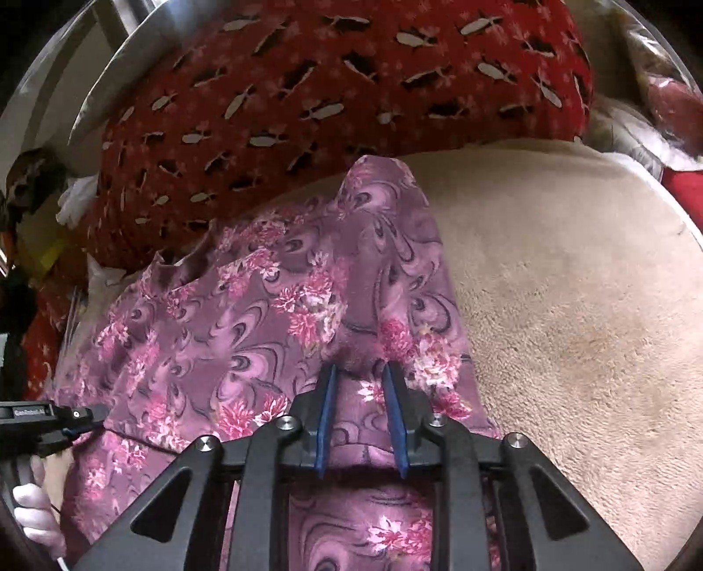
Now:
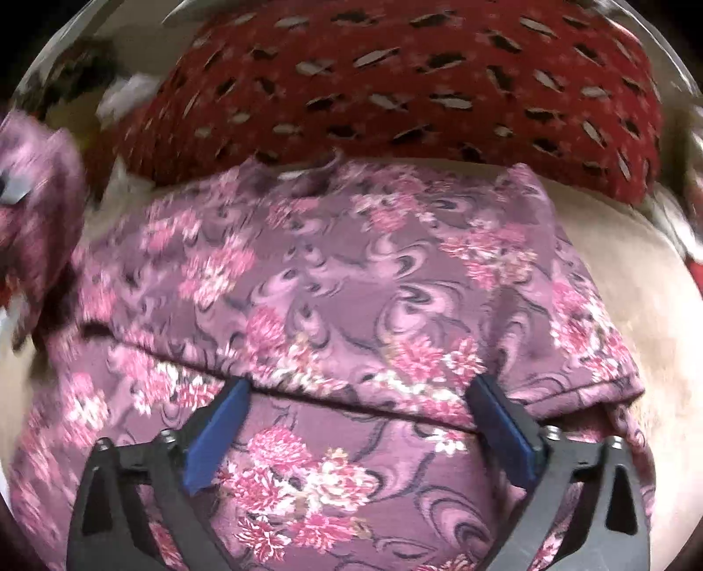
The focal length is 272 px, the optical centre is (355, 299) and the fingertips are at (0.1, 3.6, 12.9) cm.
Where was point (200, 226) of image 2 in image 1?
[127, 330]
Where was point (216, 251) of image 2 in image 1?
[143, 348]
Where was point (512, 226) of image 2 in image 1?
[341, 259]
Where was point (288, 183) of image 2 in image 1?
[178, 271]
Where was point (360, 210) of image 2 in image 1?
[222, 283]
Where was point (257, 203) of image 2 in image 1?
[161, 296]
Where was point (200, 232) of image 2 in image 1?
[130, 334]
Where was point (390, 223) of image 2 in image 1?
[239, 290]
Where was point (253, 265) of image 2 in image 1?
[157, 357]
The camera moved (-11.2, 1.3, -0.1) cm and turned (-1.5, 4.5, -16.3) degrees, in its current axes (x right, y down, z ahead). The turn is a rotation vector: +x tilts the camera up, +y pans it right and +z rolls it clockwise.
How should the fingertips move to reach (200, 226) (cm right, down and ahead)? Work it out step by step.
Match in image 1: (127, 330)
Lens distortion: too large to triangulate
Depth by eye ≈ 17.3 cm
Right of the camera ≈ -11.6 cm
Down from the camera ≈ -5.4 cm
From the fingertips = (right, down, depth) − fingertips = (-11.6, -5.4, 17.3) − (0.1, 3.6, 12.9) = (-11.7, -9.0, 4.4) cm
Would the fingertips close on that exact spot? no
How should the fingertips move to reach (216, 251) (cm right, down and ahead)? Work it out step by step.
Match in image 1: (143, 348)
Lens distortion: too large to triangulate
Depth by eye ≈ 17.0 cm
Right of the camera ≈ -9.7 cm
Down from the camera ≈ -3.4 cm
From the fingertips = (right, down, depth) − fingertips = (-9.7, -3.4, 17.0) − (0.1, 3.6, 12.9) = (-9.8, -7.0, 4.1) cm
Would the fingertips close on that exact spot? no
